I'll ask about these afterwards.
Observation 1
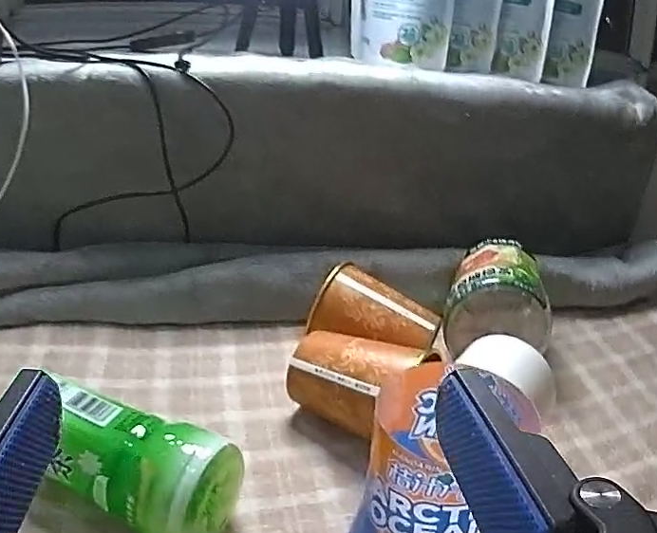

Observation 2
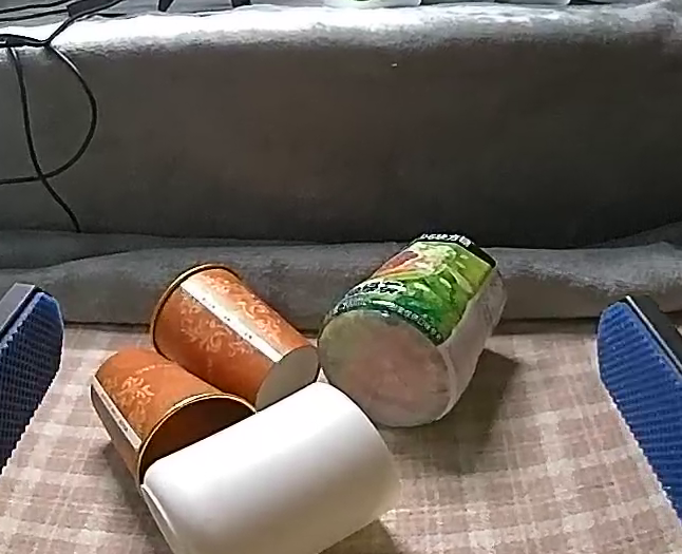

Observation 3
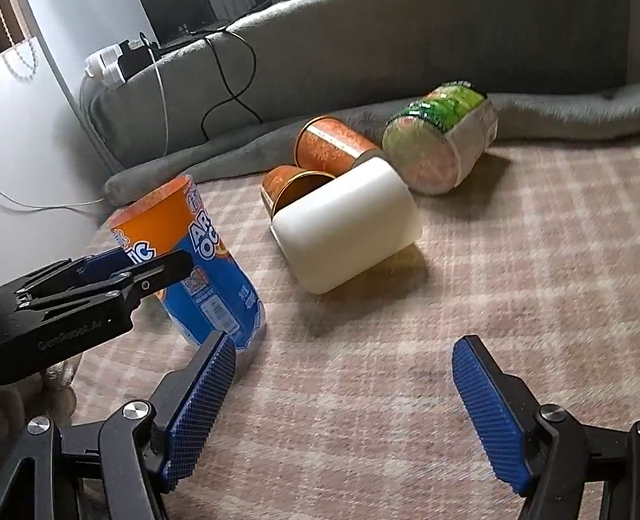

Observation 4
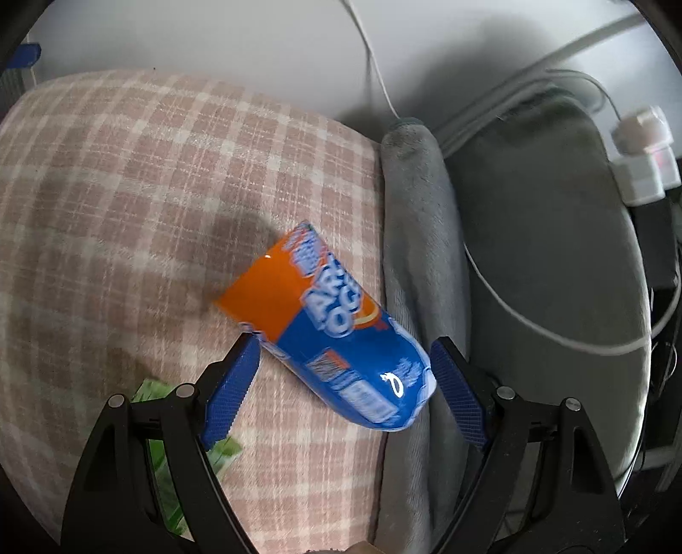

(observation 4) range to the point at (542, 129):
15cm
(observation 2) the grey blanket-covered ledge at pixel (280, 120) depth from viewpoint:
42cm
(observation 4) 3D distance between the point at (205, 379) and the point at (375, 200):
19cm
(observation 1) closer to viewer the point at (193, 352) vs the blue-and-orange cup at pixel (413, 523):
The blue-and-orange cup at pixel (413, 523)
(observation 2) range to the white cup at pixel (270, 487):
25cm
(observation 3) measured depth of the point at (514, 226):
26cm
